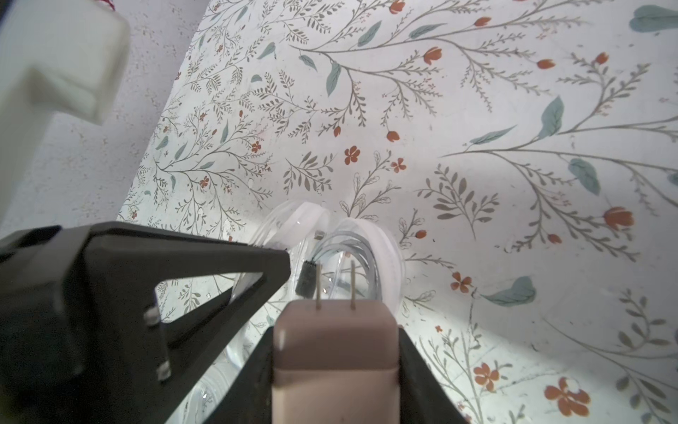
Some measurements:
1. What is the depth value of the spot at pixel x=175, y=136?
376 mm
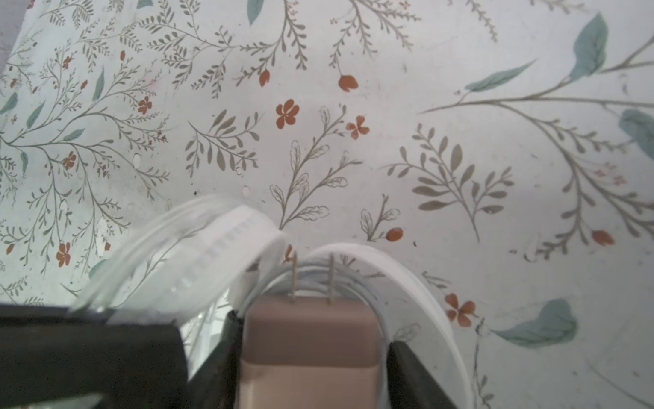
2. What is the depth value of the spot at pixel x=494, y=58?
139 mm
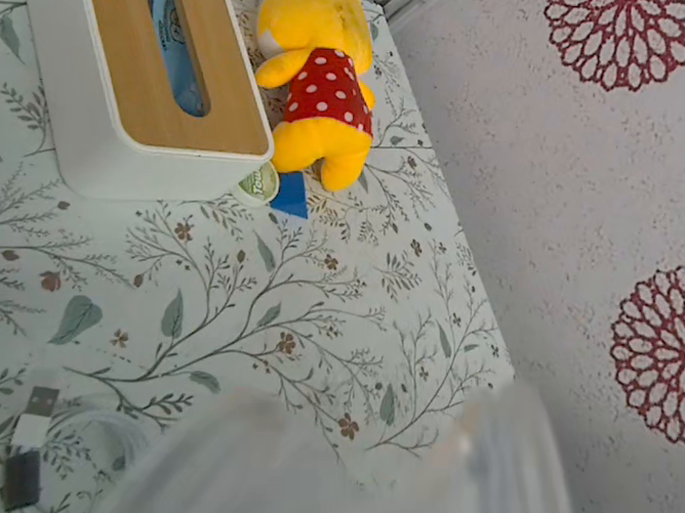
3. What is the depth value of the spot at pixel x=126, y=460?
428 mm
